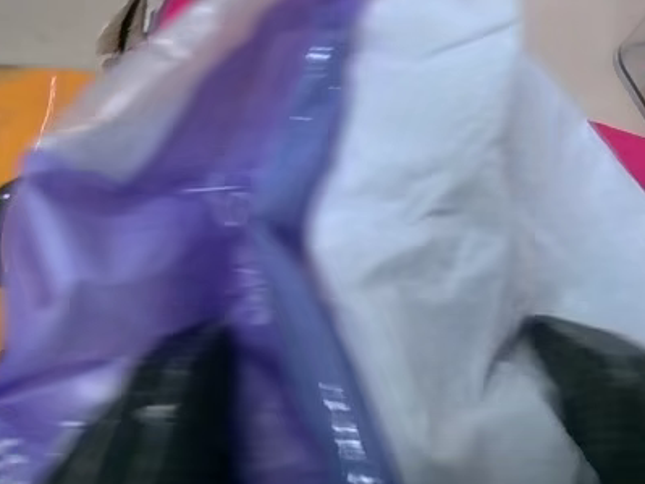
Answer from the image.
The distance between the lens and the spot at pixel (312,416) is 84 millimeters.
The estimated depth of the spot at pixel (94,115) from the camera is 98 millimeters.
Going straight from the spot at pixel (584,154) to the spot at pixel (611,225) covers 15 millimeters.
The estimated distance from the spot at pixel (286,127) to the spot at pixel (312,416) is 46 millimeters.
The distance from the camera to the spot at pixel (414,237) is 92 millimeters.
